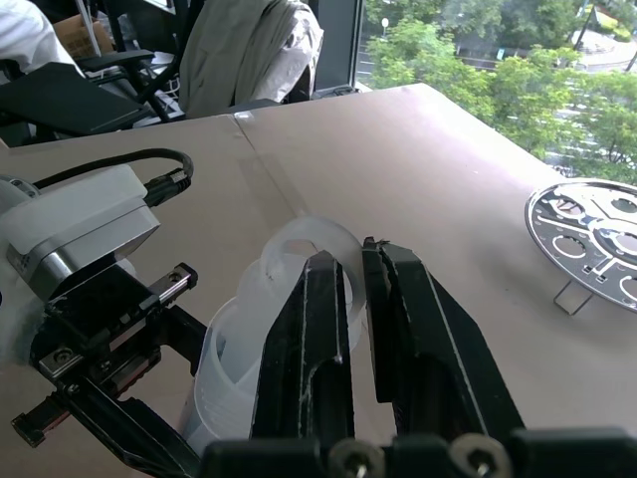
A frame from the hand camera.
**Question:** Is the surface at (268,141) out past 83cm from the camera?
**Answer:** No

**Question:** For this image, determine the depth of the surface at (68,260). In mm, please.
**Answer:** 135mm from the camera.

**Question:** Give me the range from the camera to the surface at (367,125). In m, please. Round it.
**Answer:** Its depth is about 0.70m.

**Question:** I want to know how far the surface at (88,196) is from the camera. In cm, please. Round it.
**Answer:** Depth: 14cm.

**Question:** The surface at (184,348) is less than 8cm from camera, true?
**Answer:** No

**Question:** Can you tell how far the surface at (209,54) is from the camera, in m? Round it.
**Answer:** It's about 1.05m away.

